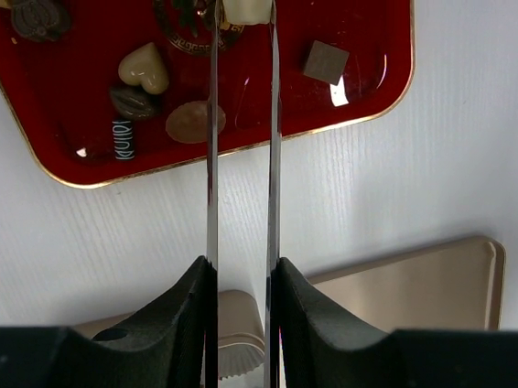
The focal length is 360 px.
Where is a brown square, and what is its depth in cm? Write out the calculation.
Position in the image: (326, 63)
Edge pixels: (308, 57), (343, 69)
Size in pixels = √((343 − 308)² + (69 − 57)²) = 37 px
Actual size ≈ 2.3 cm
Depth = focal length × actual size ÷ size in pixels = 360 × 2.3 ÷ 37 = 22.4 cm
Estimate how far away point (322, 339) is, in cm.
6.6
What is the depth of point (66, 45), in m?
0.21
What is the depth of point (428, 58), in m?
0.24
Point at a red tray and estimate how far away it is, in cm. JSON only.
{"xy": [63, 112], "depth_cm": 22.6}
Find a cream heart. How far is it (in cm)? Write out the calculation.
Position in the image: (143, 68)
Edge pixels: (125, 83), (163, 64)
Size in pixels = √((163 − 125)² + (83 − 64)²) = 42 px
Actual size ≈ 2.5 cm
Depth = focal length × actual size ÷ size in pixels = 360 × 2.5 ÷ 42 = 21.4 cm
